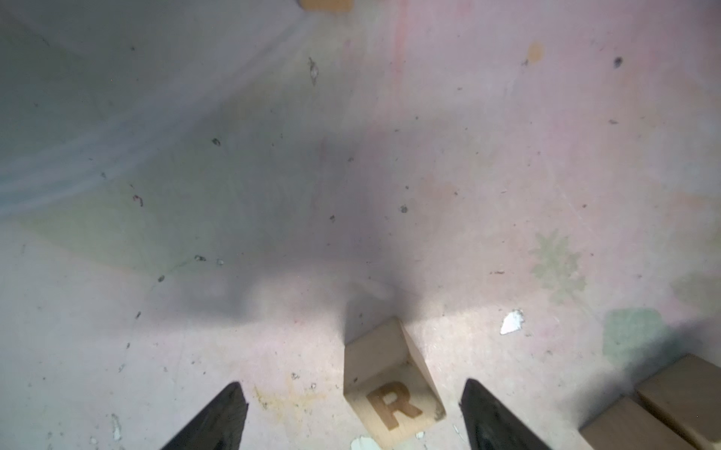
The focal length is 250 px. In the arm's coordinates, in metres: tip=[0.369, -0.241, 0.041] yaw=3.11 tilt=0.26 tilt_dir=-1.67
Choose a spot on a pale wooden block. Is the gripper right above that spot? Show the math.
Pale wooden block: at (624, 428)
Where the gripper would land: (352, 383)
Error right in the image ~ 0.129 m
Error up in the image ~ -0.037 m
Image right, in the arm's axes = (cos(yaw), sin(yaw)) = (cos(3.11), sin(3.11)) = (-1.000, 0.032)
Image up, in the arm's axes = (-sin(yaw), cos(yaw)) = (-0.032, -1.000)
Move = error right * image right + error up * image up = 0.129 * (-1.000, 0.032) + (-0.037) * (-0.032, -1.000) = (-0.128, 0.041) m
Goal = tip + move = (0.369, -0.241) + (-0.128, 0.041) = (0.241, -0.200) m
Distance to move = sqrt((-0.128)**2 + 0.041**2) = 0.134 m
Lined up (within 0.02 m)? 0.134 >= 0.02, so no
